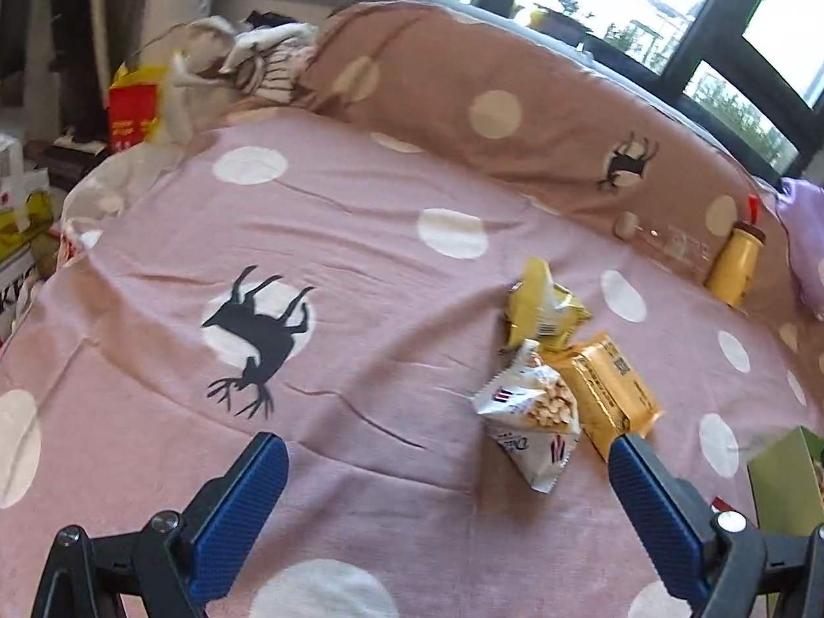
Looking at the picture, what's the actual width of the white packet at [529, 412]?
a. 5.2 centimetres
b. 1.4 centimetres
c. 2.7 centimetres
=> a
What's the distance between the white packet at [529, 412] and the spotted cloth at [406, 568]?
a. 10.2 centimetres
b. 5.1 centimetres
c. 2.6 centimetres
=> a
